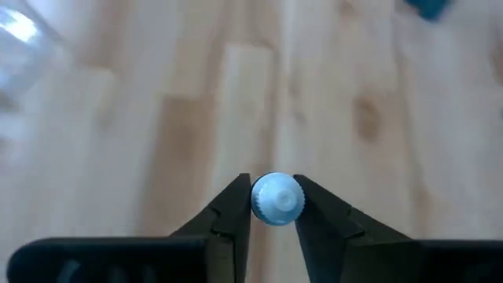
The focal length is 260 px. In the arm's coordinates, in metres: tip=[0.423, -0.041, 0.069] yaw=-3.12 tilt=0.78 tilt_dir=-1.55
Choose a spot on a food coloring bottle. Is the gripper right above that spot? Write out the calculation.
Food coloring bottle: at (277, 199)
Going straight down, the gripper lands at: (276, 188)
Gap right in the image ≈ -0.002 m
Gap up in the image ≈ -0.010 m
Image right, in the arm's axes = (cos(yaw), sin(yaw)) = (cos(-3.12), sin(-3.12)) = (-1.000, -0.022)
Image up, in the arm's axes = (-sin(yaw), cos(yaw)) = (0.022, -1.000)
Move = gap right × image right + gap up × image up = -0.002 × (-1.000, -0.022) + (-0.010) × (0.022, -1.000) = (0.002, 0.010) m
New position = tip + move = (0.423, -0.041) + (0.002, 0.010) = (0.425, -0.031) m
Length of the move = √(0.002² + 0.010²) = 0.010 m
Lined up (within 0.02 m)? 0.010 < 0.02, so yes
